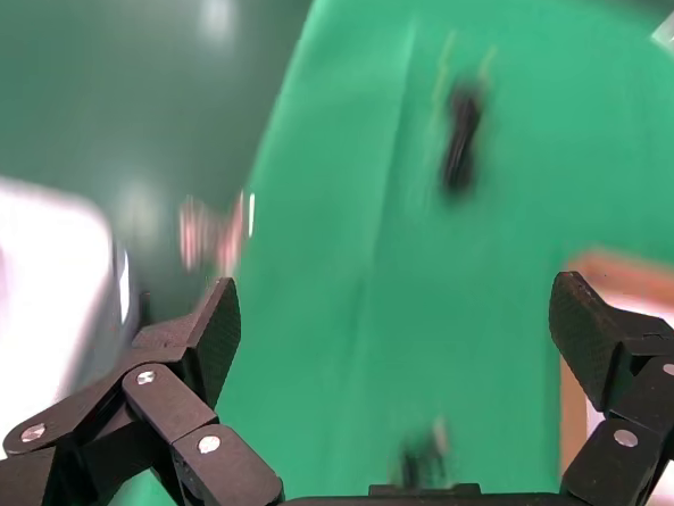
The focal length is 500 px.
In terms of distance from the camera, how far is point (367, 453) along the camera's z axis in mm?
442

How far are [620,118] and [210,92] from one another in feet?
1.718

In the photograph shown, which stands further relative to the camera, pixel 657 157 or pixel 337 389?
pixel 657 157

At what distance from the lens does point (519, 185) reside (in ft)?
1.889

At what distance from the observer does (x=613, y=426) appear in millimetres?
79

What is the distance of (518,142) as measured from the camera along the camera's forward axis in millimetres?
599

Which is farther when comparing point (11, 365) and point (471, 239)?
point (471, 239)

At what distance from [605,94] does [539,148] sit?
15.2cm

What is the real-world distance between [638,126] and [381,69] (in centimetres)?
35.6

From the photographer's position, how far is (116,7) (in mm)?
568

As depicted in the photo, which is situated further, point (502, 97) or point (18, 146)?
point (502, 97)

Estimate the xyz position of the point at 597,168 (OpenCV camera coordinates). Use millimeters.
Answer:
(327, -106, 606)

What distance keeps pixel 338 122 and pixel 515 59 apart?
0.273 meters

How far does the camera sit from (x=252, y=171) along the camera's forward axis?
52.4 centimetres

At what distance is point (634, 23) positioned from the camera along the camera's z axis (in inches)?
28.39

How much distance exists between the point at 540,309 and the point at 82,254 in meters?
0.458

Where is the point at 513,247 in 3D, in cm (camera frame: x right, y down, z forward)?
(19.7, -0.6, 54.4)

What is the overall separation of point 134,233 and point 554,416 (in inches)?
17.56

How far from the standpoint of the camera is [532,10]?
0.690 metres

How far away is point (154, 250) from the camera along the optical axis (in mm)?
477

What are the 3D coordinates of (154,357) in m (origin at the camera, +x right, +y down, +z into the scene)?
(-0.039, 0.022, 0.108)
